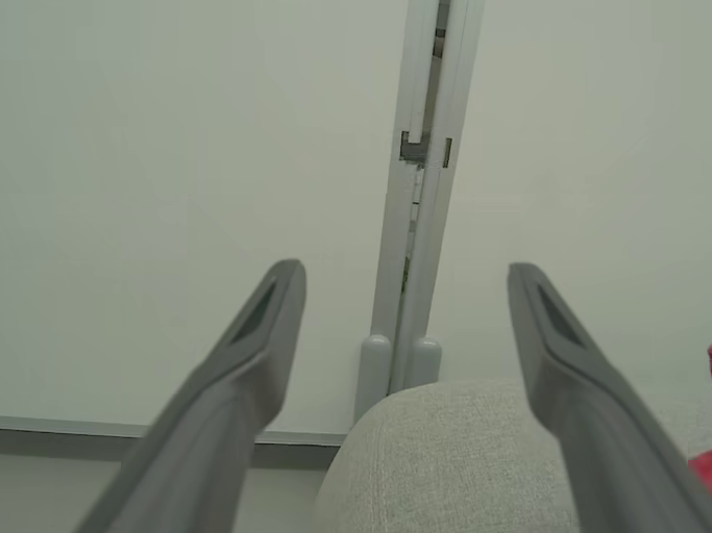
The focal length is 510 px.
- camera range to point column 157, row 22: 0.539 m
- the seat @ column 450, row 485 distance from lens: 0.293 m
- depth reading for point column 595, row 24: 0.548 m
